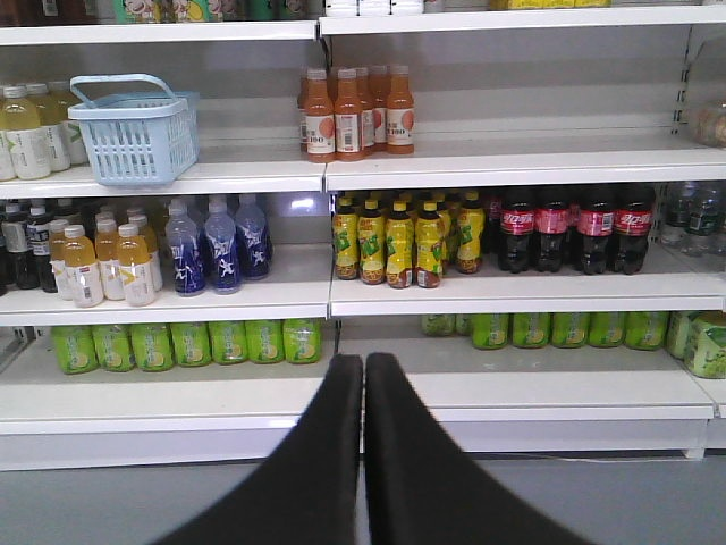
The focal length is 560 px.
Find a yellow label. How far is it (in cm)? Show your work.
Location: (399, 229)
Edges: (399, 220), (399, 273)
Apparent span = 273 - 220 = 53 px
True span ≈ 12.3 cm
Distance from the camera = focal length · true span / apparent span = 560 · 12.3 / 53 = 130.0 cm
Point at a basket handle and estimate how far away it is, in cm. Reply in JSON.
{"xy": [148, 78], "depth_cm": 103.9}
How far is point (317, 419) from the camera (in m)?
0.089
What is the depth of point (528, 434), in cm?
134.0
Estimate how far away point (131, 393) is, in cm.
139.9
